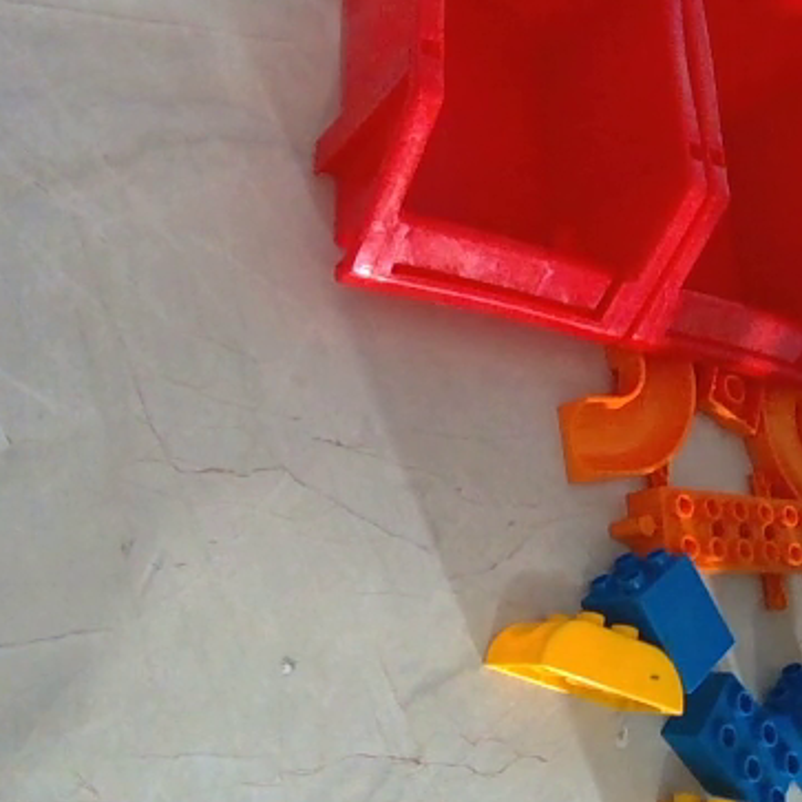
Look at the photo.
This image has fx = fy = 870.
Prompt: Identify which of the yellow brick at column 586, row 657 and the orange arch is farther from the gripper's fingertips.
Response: orange arch

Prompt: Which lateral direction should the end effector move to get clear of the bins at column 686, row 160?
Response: left

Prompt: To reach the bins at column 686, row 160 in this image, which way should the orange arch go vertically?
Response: up

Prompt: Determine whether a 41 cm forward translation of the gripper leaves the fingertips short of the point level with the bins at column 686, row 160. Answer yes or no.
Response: No

